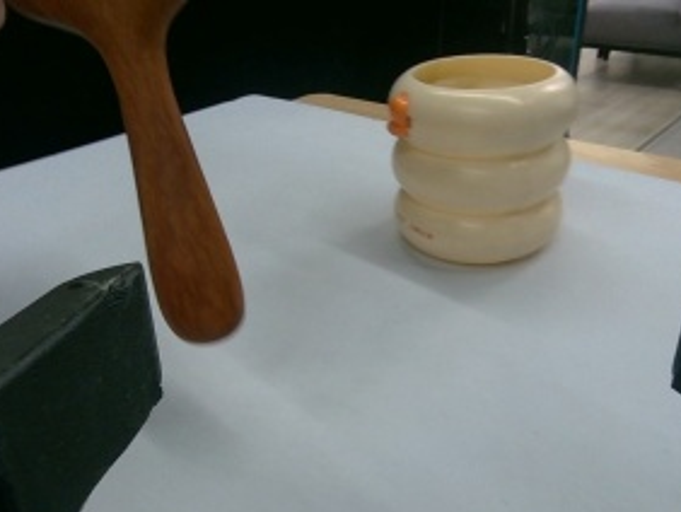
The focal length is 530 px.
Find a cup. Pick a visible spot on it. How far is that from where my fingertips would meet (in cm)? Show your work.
Where the fingertips would meet: pixel (419, 319), depth ≈ 11.2 cm
Cup: pixel (484, 107), depth ≈ 25.4 cm
Ahead = object depth - fingertip depth = 25.4 - 11.2 = 14.2 cm
Right of the fingertips ≈ 4.2 cm
Down from the fingertips ≈ -9.5 cm
Total distance = √(ahead² + right² + down²) = √(14.2² + 4.2² + (-9.5)²) = 17.6 cm
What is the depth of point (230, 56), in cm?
89.1
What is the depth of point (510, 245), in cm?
29.7
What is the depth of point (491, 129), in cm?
25.7
